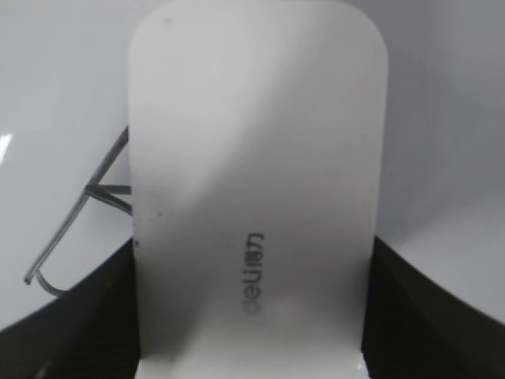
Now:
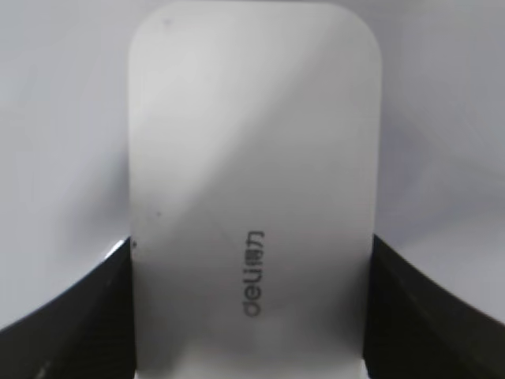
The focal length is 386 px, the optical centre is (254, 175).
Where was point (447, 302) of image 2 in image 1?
on the gripper
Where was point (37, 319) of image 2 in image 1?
on the gripper
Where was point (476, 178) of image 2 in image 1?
[430, 132]
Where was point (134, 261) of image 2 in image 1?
on the gripper
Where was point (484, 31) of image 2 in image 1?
out of view
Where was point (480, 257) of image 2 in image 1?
[449, 215]
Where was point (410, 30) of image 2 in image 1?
out of view
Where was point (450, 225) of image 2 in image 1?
[409, 184]
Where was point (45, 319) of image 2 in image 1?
on the gripper
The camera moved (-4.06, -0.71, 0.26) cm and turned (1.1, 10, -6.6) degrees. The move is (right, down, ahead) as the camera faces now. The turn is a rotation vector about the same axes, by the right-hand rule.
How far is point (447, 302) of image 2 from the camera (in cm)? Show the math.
In image 1: it moves with the camera, so can't triangulate
Depth ≈ 7.8 cm
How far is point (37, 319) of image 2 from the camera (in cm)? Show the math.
In image 1: it moves with the camera, so can't triangulate
Depth ≈ 7.4 cm
